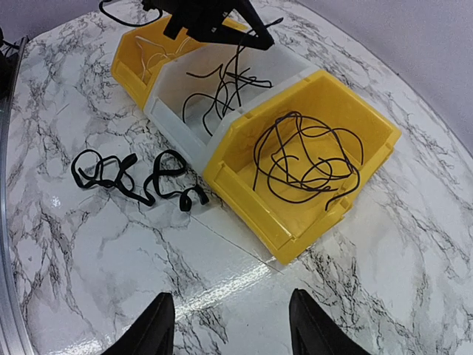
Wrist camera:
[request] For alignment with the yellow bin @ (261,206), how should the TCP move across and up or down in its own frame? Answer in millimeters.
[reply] right 27mm, then down 33mm
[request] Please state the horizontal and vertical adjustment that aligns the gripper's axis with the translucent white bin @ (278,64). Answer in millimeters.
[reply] right 62mm, then up 83mm
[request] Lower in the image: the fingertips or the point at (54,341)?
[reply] the point at (54,341)
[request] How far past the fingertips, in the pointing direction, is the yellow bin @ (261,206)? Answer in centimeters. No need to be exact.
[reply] about 12cm
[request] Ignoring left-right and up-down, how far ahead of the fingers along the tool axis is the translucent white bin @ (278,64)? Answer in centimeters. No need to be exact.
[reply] about 28cm
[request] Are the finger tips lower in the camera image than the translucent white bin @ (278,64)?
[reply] yes
